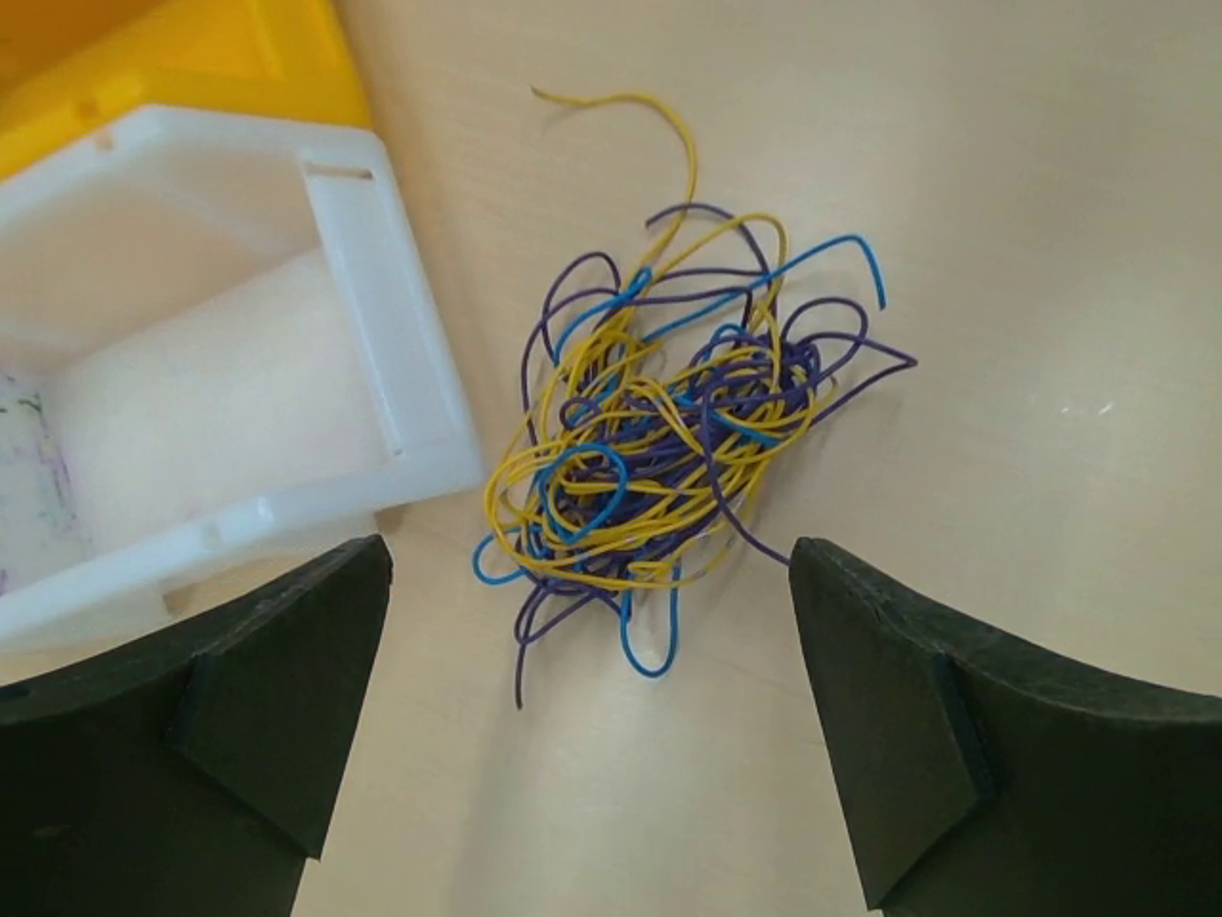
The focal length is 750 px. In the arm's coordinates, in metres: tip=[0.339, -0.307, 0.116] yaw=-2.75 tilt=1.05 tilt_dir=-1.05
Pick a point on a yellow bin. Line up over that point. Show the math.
Yellow bin: pixel (83, 62)
Where the gripper would land: (649, 557)
Error right in the picture: about -0.226 m
Error up in the picture: about 0.197 m
Picture right, in the arm's axes = (cos(yaw), sin(yaw)) = (cos(-2.75), sin(-2.75)) = (-0.924, -0.382)
Picture up, in the arm's axes = (-sin(yaw), cos(yaw)) = (0.382, -0.924)
Move = error right * picture right + error up * picture up = -0.226 * (-0.924, -0.382) + 0.197 * (0.382, -0.924) = (0.284, -0.096) m
Target = tip + move = (0.339, -0.307) + (0.284, -0.096) = (0.623, -0.403) m
Distance to move = sqrt(0.284^2 + (-0.096)^2) = 0.300 m
Lined up before moving (within 0.02 m)? 0.300 >= 0.02, so no
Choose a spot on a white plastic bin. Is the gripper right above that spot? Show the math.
White plastic bin: pixel (231, 381)
Where the gripper would land: (649, 557)
Error right in the picture: about -0.157 m
Error up in the picture: about 0.066 m
Picture right, in the arm's axes = (cos(yaw), sin(yaw)) = (cos(-2.75), sin(-2.75)) = (-0.924, -0.382)
Picture up, in the arm's axes = (-sin(yaw), cos(yaw)) = (0.382, -0.924)
Move = error right * picture right + error up * picture up = -0.157 * (-0.924, -0.382) + 0.066 * (0.382, -0.924) = (0.170, -0.001) m
Target = tip + move = (0.339, -0.307) + (0.170, -0.001) = (0.509, -0.308) m
Distance to move = sqrt(0.170^2 + (-0.001)^2) = 0.170 m
Lined up (within 0.02 m)? 0.170 >= 0.02, so no
